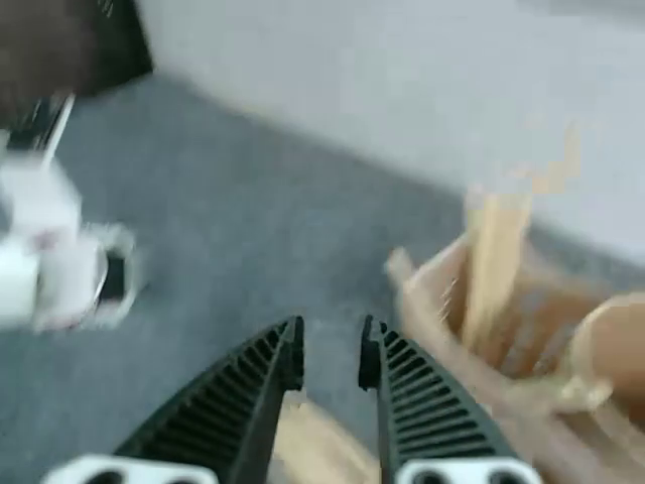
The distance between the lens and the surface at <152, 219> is 0.460 metres.
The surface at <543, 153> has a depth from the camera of 0.422 metres.
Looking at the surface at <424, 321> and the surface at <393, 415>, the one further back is the surface at <424, 321>.
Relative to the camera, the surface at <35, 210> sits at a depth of 0.210 metres.
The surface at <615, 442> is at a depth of 0.147 metres.
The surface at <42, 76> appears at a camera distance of 0.572 metres.
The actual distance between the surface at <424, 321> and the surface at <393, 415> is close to 0.111 metres.
